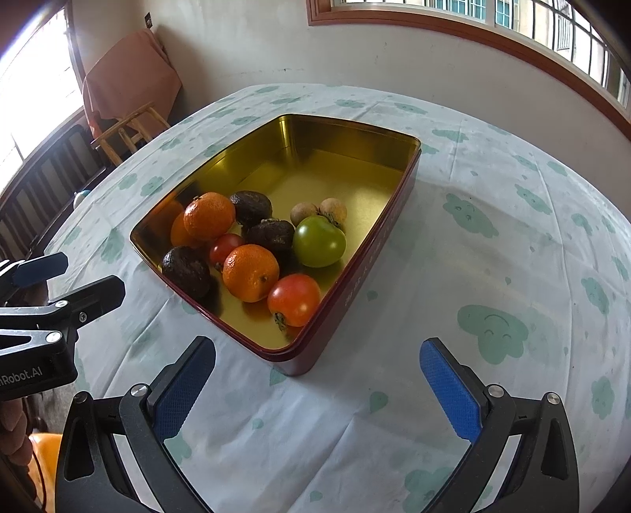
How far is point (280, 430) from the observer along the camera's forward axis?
11.9cm

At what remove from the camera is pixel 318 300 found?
14.6cm

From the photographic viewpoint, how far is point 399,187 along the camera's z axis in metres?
0.158

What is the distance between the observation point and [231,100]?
51.5 cm

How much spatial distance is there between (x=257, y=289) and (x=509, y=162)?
410 mm

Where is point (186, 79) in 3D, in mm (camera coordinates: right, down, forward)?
(-1091, -1590, 1366)

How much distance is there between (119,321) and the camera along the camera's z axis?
167 mm

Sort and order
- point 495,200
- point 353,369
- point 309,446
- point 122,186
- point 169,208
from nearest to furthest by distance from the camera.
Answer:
point 309,446, point 353,369, point 169,208, point 495,200, point 122,186

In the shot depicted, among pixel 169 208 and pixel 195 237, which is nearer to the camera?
pixel 195 237

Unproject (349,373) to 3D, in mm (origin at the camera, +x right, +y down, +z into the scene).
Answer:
(21, 65, 138)

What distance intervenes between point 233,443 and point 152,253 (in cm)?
17.3

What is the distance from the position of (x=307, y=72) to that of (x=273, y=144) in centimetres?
103.8

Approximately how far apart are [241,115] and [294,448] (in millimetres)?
539

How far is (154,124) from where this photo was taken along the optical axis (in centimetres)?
138.7

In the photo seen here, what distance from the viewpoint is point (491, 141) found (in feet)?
1.011

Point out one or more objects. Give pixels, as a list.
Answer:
- pale writing [353, 293]

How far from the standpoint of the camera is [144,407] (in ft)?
0.178

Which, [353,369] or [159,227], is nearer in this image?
[353,369]
